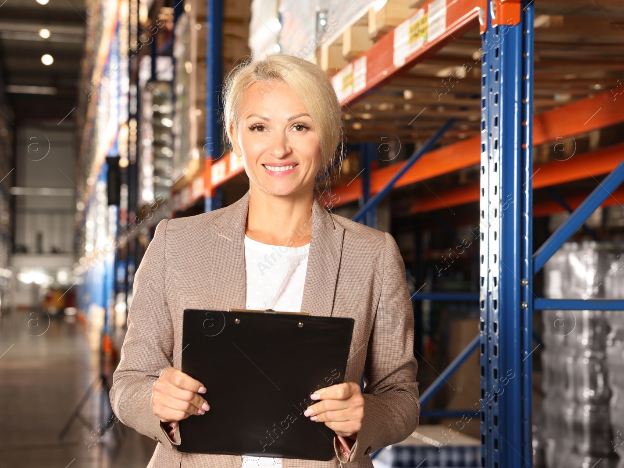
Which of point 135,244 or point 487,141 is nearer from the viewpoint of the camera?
point 487,141

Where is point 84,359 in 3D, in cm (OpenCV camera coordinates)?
(-461, 255, 1361)

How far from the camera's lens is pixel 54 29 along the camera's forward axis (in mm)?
29352

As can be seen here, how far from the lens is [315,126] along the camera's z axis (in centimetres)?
156

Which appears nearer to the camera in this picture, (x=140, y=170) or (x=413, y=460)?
(x=413, y=460)

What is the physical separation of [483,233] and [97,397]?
8.30 m

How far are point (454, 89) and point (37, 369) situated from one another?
429 inches

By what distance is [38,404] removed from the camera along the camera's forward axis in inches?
339

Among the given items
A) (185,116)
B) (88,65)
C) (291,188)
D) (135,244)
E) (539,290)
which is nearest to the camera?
(291,188)

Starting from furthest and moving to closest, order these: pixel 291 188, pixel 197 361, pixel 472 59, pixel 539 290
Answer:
pixel 539 290
pixel 472 59
pixel 291 188
pixel 197 361

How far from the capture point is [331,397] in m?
1.33

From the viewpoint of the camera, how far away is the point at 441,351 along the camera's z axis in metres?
7.55

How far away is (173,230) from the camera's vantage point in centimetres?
162

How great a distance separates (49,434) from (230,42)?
4367 mm

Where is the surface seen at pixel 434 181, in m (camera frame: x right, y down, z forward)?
(1.13, -0.48, 6.25)

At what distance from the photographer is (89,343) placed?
58.6ft

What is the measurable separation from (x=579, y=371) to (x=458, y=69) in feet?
7.05

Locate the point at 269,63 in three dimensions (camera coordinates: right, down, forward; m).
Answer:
(-0.10, -0.39, 1.56)

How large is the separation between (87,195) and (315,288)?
100 feet

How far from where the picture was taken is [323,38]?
132 inches

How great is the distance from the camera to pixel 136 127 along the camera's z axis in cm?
1111

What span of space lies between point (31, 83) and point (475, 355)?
42.1m

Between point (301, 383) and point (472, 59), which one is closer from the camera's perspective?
point (301, 383)
